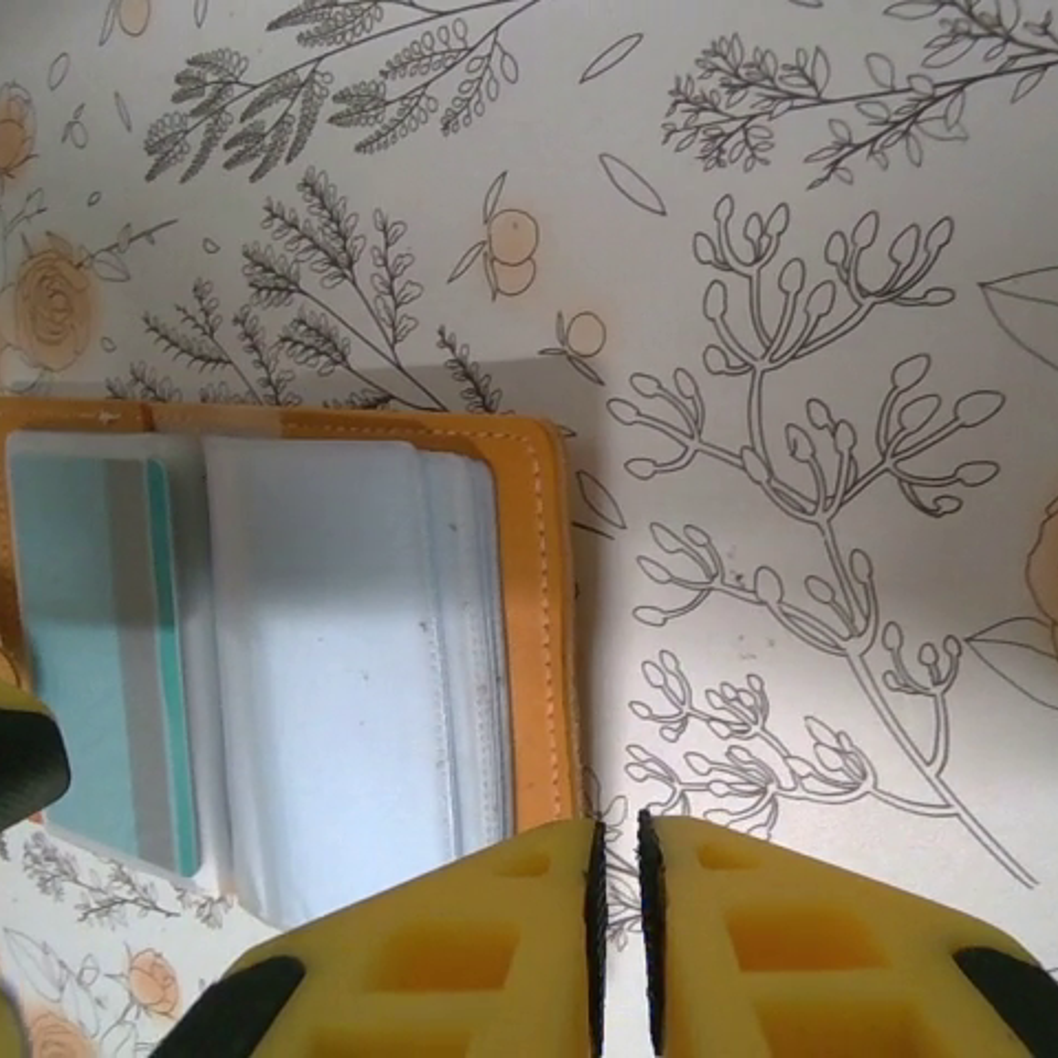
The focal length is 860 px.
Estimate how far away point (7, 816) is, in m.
0.132
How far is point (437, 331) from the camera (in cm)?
14.6
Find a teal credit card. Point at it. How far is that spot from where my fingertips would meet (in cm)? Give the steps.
Where the fingertips would meet: pixel (623, 856), depth: about 9.3 cm
Teal credit card: pixel (93, 538), depth: about 17.3 cm
Forward = object depth - fingertip depth = 17.3 - 9.3 = 8.0 cm
Right of the fingertips: about -10.7 cm
Down from the fingertips: about -3.3 cm
Straight-line distance = sqrt(forward^2 + right^2 + down^2) = sqrt(8.0^2 + (-10.7)^2 + (-3.3)^2) = 13.8 cm
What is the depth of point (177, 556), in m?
0.164
